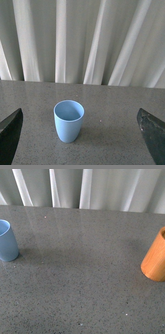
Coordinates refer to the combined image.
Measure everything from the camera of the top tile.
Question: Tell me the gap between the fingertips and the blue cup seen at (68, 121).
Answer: 23.1 cm.

